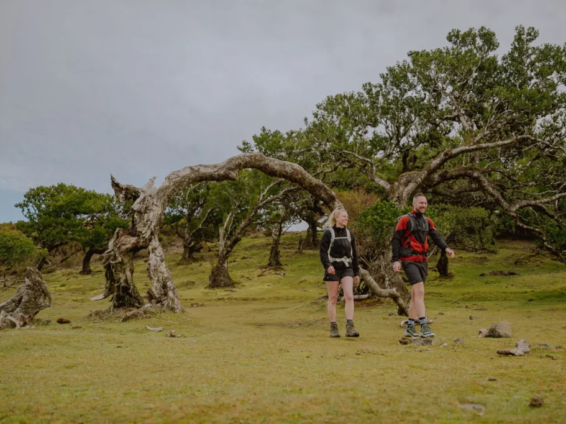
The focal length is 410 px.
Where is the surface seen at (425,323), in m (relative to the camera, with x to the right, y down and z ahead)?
(2.44, 1.91, 6.98)

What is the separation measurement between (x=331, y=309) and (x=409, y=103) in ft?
63.5

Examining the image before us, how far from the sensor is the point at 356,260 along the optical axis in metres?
7.97

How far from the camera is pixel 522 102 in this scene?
19.8 meters

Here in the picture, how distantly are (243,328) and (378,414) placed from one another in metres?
6.42

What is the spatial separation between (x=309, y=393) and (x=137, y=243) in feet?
25.0

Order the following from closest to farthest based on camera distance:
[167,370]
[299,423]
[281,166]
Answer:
[299,423] → [167,370] → [281,166]

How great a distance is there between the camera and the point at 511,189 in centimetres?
1652

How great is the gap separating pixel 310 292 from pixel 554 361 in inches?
623

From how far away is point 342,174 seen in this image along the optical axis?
2723 cm

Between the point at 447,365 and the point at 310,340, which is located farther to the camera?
the point at 310,340

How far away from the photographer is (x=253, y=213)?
2376 centimetres

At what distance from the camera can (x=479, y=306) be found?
43.1 ft

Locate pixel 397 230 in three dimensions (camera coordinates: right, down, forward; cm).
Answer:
(210, 33, 745)

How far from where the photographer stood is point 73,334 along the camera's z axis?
730 centimetres

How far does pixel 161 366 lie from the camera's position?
4.89 metres

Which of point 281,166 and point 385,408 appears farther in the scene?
point 281,166

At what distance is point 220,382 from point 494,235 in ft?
110

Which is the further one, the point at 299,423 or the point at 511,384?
the point at 511,384

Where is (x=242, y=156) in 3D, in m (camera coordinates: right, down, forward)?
(-1.18, -1.64, 12.15)

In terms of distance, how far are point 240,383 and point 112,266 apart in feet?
24.0

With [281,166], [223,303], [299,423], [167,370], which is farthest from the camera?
[223,303]

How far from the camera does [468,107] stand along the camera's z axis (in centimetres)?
2284
